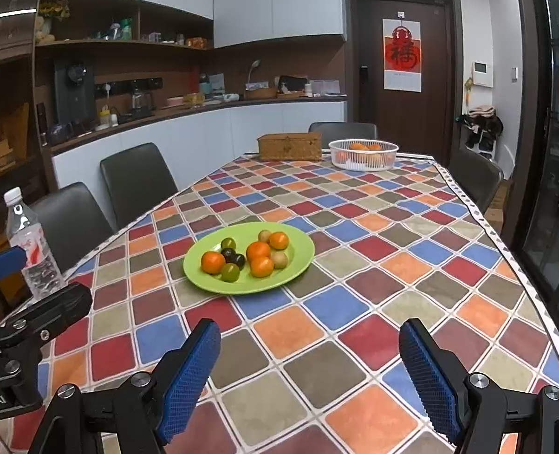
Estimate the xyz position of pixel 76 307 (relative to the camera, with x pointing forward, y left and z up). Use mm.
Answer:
(111, 101, -37)

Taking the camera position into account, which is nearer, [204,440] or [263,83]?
[204,440]

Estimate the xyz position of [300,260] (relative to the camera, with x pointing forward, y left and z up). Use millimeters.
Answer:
(442, -33, -52)

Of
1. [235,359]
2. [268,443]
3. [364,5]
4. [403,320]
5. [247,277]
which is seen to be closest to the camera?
[268,443]

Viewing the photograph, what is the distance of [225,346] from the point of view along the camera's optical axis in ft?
1.042

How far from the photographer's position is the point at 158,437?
0.057 metres

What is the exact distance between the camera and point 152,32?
156.6 cm

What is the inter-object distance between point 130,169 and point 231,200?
2.299ft

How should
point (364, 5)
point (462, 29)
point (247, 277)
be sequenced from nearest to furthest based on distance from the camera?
point (247, 277) < point (462, 29) < point (364, 5)

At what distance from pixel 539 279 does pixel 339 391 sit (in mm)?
1859

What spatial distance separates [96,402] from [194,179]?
5.963ft

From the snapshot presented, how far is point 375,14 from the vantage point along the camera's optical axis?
6.177ft

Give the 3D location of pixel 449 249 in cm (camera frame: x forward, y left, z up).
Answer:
(46.4, -31.5, -3.8)

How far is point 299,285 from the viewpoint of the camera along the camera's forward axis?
1.359 ft

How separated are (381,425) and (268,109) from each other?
2.188 meters

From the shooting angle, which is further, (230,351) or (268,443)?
(230,351)

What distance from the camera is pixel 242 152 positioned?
228.6 cm

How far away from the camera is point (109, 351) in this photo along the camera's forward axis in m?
0.309

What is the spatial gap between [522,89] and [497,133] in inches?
17.99

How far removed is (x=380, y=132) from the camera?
7.691 ft

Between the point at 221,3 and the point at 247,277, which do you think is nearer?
the point at 247,277

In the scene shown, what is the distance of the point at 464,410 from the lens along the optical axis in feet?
0.186

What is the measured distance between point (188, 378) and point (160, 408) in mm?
18
